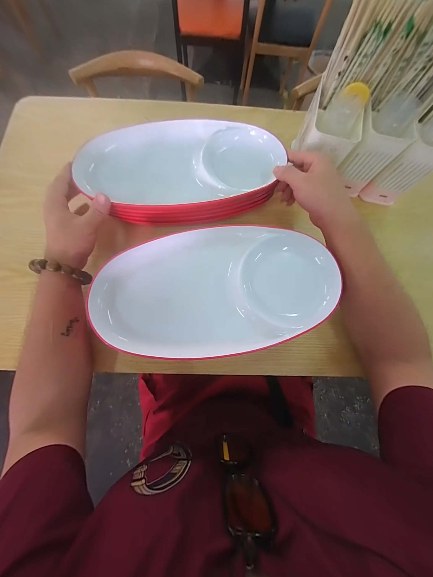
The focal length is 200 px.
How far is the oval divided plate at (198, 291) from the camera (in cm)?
29.1
